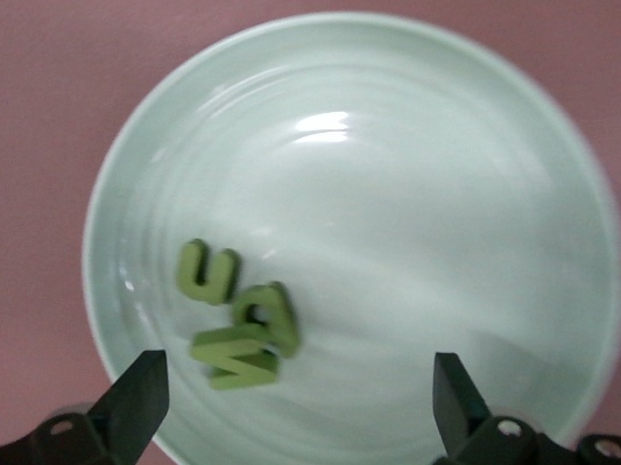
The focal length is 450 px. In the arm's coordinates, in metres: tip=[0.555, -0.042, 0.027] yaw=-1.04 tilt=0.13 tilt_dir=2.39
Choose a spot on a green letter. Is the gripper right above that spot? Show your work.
Green letter: pixel (212, 289)
Where the gripper would land: (313, 341)
Gap right in the image ~ -0.041 m
Gap up in the image ~ 0.025 m
Image right, in the arm's axes = (cos(yaw), sin(yaw)) = (cos(-1.04), sin(-1.04)) = (0.506, -0.862)
Image up, in the arm's axes = (-sin(yaw), cos(yaw)) = (0.862, 0.506)
Move = gap right * image right + gap up * image up = -0.041 * (0.506, -0.862) + 0.025 * (0.862, 0.506) = (0.001, 0.048) m
New position = tip + move = (0.555, -0.042) + (0.001, 0.048) = (0.556, 0.006) m
Distance to move = sqrt(0.001**2 + 0.048**2) = 0.048 m
Lined up (within 0.02 m)? 0.048 >= 0.02, so no
